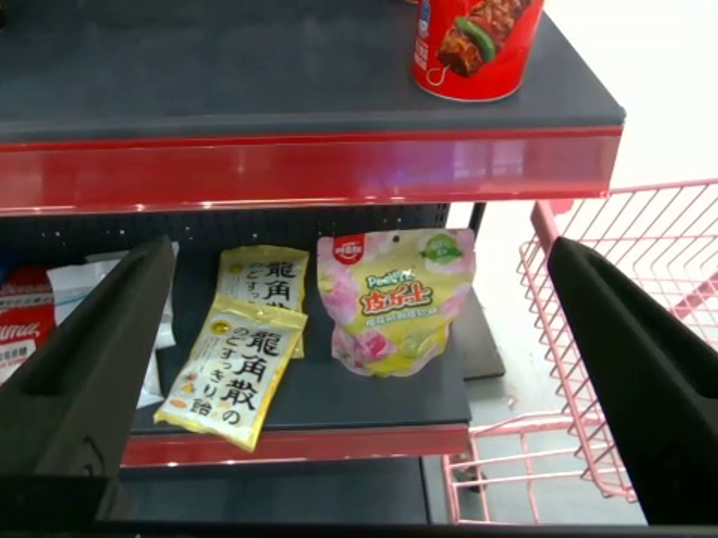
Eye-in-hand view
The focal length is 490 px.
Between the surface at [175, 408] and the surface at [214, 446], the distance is 2.6 in.
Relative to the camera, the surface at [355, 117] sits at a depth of 10.7 in.
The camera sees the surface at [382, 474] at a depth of 37.4 in.
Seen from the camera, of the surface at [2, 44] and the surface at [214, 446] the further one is the surface at [214, 446].
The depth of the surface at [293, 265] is 29.5 in.
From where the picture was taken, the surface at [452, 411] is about 25.4 in away.
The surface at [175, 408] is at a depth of 22.7 in.
